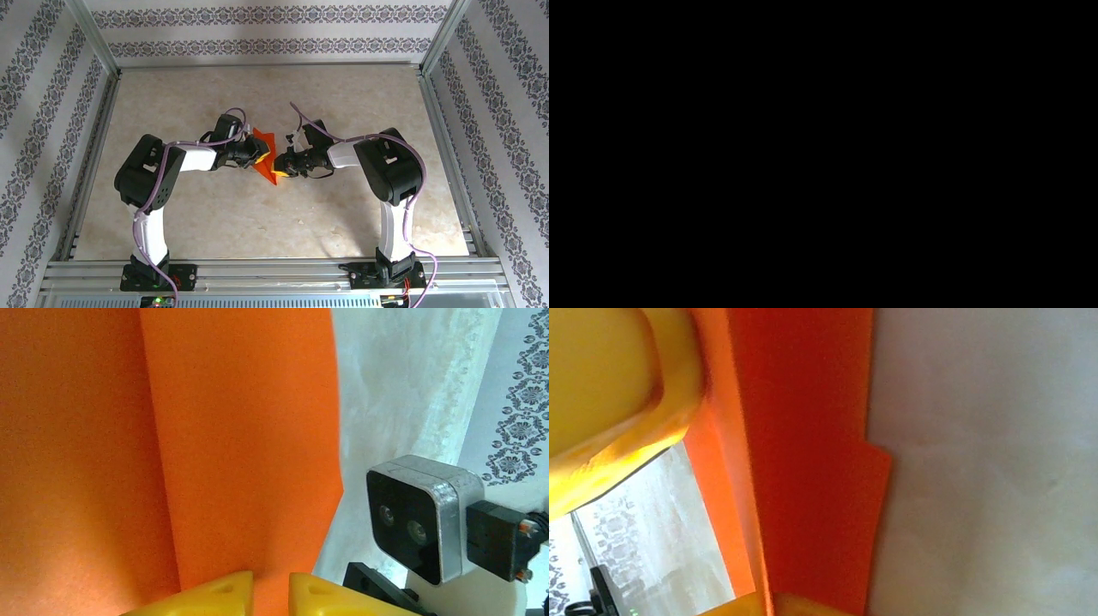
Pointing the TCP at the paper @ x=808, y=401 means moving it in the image up.
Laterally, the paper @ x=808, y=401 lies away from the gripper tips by 6mm to the right.
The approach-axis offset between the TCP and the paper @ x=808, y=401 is 10mm.
